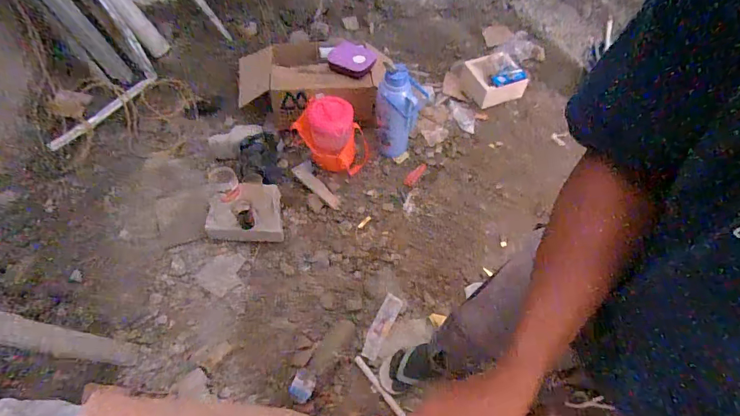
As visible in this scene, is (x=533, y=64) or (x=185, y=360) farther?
(x=533, y=64)

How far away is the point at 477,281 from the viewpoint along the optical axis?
3.992 ft

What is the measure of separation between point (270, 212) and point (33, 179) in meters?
0.73

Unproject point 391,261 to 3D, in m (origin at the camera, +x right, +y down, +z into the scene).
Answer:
(0.068, 0.171, 1.246)

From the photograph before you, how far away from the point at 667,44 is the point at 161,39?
5.400ft

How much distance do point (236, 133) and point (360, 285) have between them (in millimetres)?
757

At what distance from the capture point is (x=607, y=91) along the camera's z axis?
0.31 meters

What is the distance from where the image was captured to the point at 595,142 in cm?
33.8

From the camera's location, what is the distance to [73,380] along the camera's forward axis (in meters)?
1.00

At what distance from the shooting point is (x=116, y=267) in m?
1.18

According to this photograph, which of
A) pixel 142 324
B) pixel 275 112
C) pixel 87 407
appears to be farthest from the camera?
pixel 275 112

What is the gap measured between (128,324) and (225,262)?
0.993ft

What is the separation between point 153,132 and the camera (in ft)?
4.79

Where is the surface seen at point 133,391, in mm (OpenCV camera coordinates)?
(-638, 495, 1055)

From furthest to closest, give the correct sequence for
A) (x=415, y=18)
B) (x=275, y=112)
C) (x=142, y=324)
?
(x=415, y=18) > (x=275, y=112) > (x=142, y=324)

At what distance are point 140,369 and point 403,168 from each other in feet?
3.28

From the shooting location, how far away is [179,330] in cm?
113.6

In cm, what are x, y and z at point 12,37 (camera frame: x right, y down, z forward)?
(-107.1, -51.2, 117.2)

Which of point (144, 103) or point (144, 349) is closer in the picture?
point (144, 349)

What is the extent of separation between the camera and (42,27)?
1218 millimetres

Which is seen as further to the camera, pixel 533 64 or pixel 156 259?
pixel 533 64

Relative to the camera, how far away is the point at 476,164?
4.613 feet

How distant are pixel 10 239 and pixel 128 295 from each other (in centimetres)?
35.7
